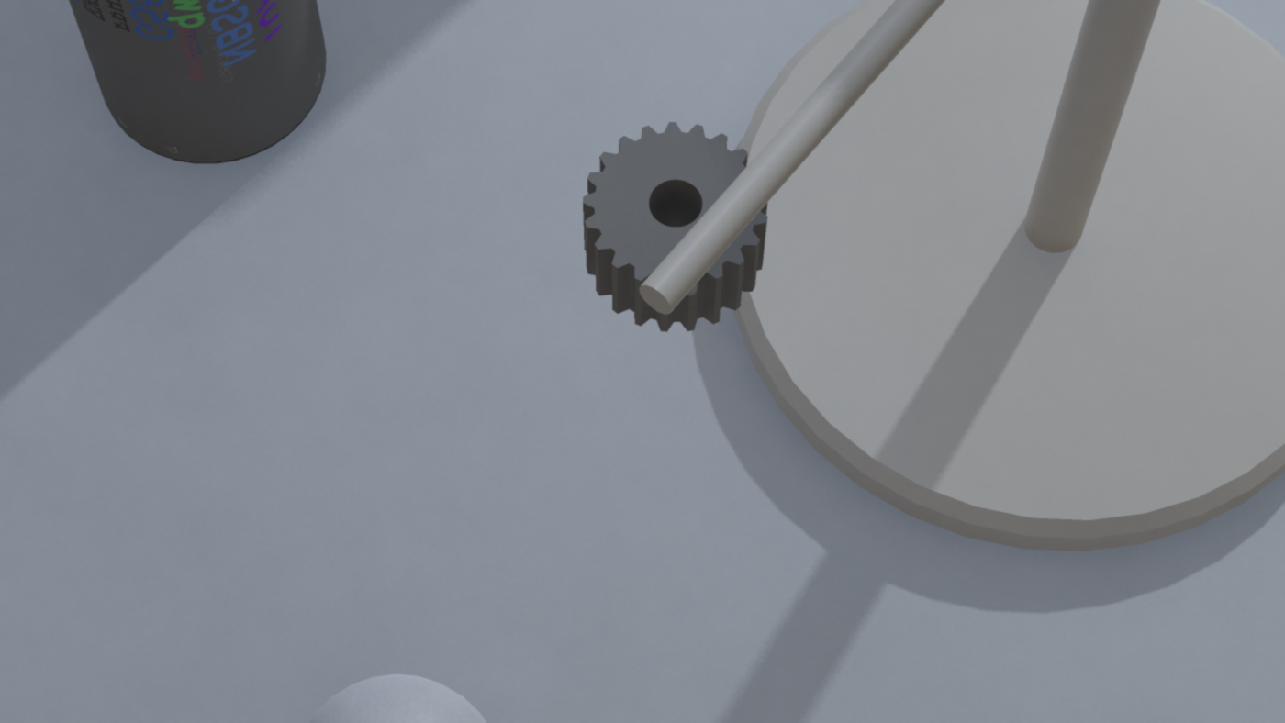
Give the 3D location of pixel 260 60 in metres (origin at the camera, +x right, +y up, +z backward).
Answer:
(-0.084, 0.066, -0.589)

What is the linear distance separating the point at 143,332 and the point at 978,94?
0.198 m

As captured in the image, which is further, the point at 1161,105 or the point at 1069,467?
the point at 1161,105

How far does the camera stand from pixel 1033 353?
0.590 metres

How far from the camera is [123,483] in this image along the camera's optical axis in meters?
0.591

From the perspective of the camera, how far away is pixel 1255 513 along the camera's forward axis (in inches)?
23.22

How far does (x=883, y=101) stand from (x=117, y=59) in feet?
0.565

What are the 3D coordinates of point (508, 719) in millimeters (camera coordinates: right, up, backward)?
(-28, -76, -570)

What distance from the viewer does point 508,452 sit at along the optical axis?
0.595 m

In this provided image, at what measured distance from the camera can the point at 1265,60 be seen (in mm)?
621

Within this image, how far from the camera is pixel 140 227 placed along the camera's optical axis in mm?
618

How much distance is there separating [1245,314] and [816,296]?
9.5 centimetres

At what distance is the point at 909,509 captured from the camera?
0.583 metres

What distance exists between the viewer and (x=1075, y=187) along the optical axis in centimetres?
57.2

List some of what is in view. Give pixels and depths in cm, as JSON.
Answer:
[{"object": "gear", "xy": [658, 216], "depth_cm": 38.8}]

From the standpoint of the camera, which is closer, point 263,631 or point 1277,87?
point 263,631

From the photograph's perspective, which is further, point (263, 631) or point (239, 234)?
point (239, 234)

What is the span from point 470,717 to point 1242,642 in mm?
169
